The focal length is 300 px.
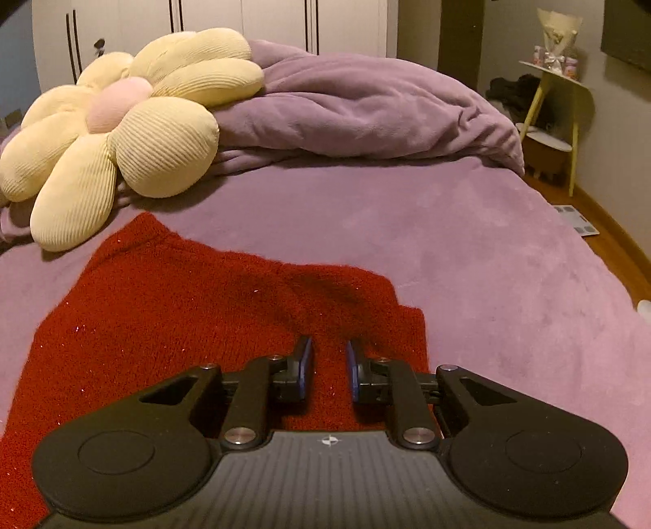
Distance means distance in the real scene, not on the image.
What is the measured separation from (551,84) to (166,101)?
205.1cm

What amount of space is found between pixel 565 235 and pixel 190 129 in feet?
1.539

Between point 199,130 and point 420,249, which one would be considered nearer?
point 420,249

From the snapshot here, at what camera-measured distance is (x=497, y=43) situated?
1644 millimetres

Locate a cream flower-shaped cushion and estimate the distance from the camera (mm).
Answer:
(118, 126), 334 mm

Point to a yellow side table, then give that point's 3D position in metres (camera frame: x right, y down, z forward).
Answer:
[555, 141], at (1.354, -0.802, 1.299)

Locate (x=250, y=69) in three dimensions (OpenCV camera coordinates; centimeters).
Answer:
(-11.8, -31.3, 37.2)

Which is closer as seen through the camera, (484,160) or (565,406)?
(565,406)

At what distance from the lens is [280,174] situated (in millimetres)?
384

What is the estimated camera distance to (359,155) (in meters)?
0.391

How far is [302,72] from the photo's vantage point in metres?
0.399

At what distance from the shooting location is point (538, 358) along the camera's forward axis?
0.560ft

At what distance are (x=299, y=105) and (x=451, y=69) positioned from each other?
3.130 metres

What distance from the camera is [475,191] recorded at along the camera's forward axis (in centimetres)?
33.6

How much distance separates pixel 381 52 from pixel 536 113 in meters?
1.000

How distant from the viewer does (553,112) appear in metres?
1.318

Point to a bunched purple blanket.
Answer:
[366, 114]

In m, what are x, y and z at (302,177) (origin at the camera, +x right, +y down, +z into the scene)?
(-0.033, -0.126, 0.374)

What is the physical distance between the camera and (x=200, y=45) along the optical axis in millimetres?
405

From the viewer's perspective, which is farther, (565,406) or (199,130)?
(199,130)
